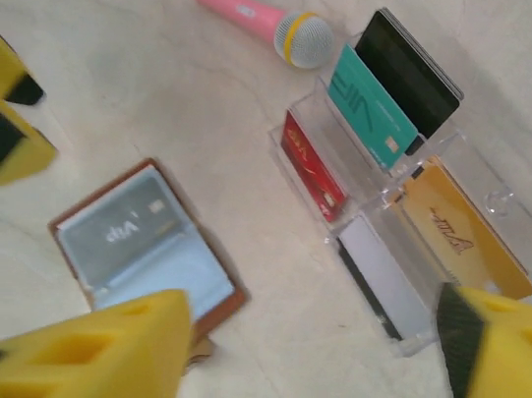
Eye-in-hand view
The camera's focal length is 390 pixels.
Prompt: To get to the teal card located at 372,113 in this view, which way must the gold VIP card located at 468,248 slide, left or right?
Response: left

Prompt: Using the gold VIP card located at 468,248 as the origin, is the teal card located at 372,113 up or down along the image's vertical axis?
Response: up

